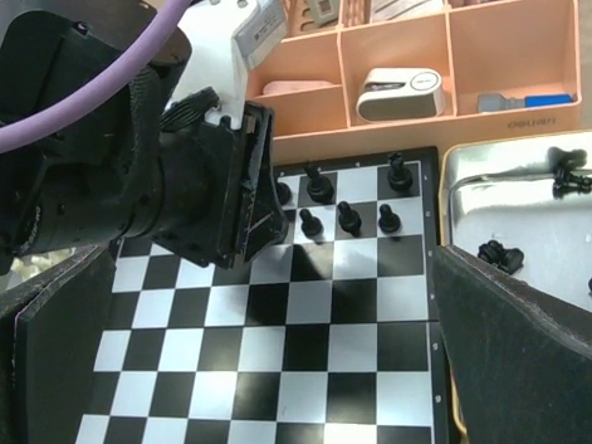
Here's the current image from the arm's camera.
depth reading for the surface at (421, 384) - 13.1 inches
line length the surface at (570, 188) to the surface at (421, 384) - 6.8 inches
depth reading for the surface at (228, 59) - 11.0 inches
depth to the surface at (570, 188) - 15.0 inches
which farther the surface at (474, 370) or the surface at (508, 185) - the surface at (508, 185)
